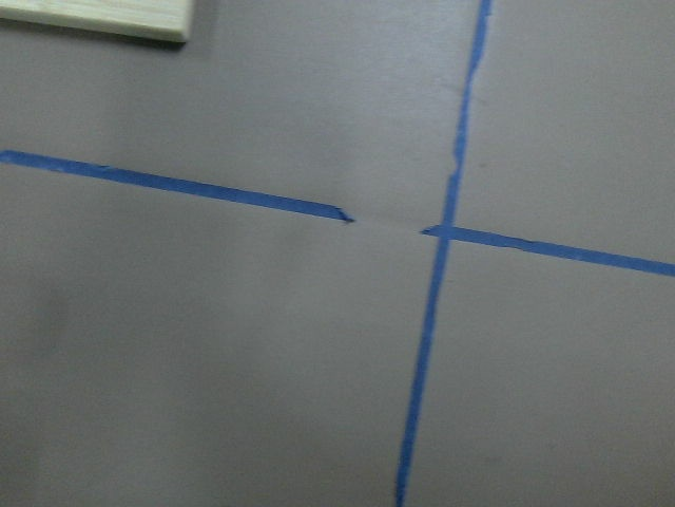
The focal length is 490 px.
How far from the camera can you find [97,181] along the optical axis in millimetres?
361

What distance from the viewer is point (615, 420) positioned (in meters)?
0.392

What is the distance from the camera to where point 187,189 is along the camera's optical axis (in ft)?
1.202

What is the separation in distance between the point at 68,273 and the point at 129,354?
0.074 m

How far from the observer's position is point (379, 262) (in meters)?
0.378

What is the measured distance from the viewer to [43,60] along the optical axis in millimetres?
360

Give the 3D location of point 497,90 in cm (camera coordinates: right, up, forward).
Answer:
(12.7, 12.9, 39.1)

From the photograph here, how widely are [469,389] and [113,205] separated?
30.5cm

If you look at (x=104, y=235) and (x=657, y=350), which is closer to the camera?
(x=104, y=235)

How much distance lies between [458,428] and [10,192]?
14.95 inches

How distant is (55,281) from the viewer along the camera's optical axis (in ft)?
1.169

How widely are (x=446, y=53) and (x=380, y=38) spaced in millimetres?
54

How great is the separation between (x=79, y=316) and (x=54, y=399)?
0.206ft

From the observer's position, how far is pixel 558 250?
0.392 metres

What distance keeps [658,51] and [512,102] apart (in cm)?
13.7

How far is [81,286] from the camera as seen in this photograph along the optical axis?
35.8 cm

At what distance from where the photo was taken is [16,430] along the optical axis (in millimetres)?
351

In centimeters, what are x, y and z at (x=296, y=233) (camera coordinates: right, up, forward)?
(-3.2, 1.4, 37.3)

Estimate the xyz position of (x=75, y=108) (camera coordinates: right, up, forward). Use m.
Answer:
(-0.195, 0.106, 0.361)

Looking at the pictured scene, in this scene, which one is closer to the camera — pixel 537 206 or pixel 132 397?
pixel 132 397

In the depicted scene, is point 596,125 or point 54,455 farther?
point 596,125
